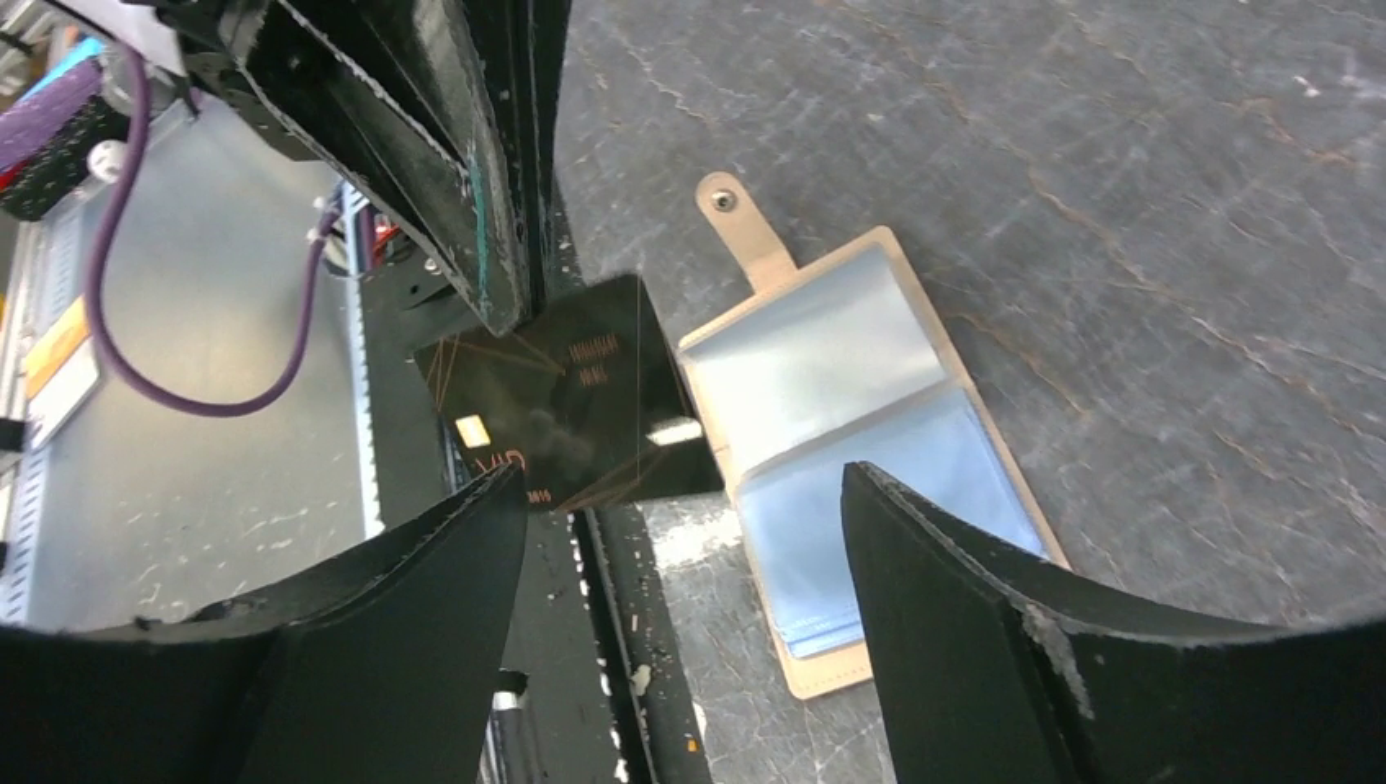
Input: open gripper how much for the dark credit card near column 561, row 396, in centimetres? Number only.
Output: 4.8
